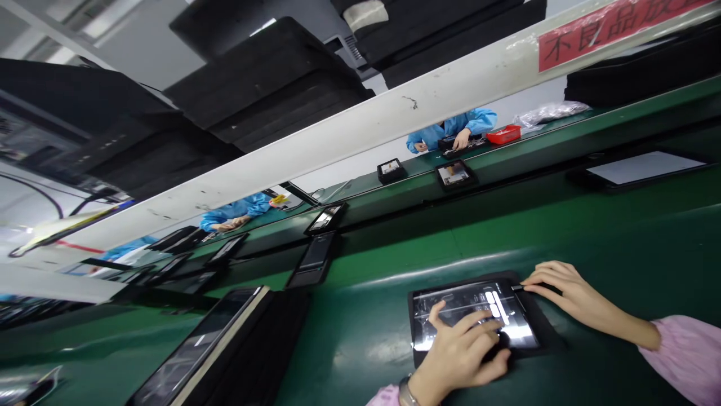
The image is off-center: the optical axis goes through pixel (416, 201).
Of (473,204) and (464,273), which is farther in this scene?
(473,204)

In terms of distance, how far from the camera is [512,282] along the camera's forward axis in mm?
334

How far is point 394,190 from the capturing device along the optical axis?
2.932 ft

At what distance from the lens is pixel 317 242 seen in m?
0.735

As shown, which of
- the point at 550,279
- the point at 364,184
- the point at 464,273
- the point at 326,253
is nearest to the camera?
the point at 550,279

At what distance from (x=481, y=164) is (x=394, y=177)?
46.4 cm

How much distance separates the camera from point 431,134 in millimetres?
1123

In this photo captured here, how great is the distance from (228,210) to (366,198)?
4.845 feet

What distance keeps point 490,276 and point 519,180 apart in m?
0.424

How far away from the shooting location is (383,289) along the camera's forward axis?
0.461m

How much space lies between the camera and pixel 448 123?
108.4 centimetres

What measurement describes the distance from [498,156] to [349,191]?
2.823 feet

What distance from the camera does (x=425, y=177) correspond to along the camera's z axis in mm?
872

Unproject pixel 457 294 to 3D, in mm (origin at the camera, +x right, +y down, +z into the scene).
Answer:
(83, 247, 354)

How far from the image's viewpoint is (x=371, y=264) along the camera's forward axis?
54.8 cm

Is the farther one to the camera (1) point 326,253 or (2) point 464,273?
(1) point 326,253

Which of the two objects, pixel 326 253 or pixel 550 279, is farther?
pixel 326 253

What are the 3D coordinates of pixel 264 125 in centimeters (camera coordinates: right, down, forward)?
(-16.0, -10.6, 18.6)

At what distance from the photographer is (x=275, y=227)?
119.8 cm

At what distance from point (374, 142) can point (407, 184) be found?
0.709 metres

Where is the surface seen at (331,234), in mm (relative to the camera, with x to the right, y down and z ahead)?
(-354, 183, 732)

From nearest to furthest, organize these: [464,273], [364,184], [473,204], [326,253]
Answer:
[464,273], [473,204], [326,253], [364,184]

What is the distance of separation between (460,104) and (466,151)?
2.700 ft
